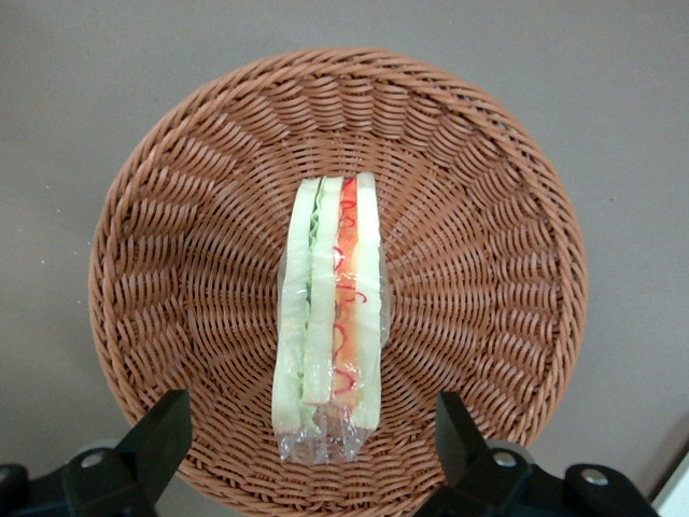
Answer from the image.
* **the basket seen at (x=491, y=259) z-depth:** 0.284 meters
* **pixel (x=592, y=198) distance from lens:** 0.293 meters
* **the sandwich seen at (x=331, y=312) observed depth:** 0.196 meters
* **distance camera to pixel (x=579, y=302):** 0.242 meters
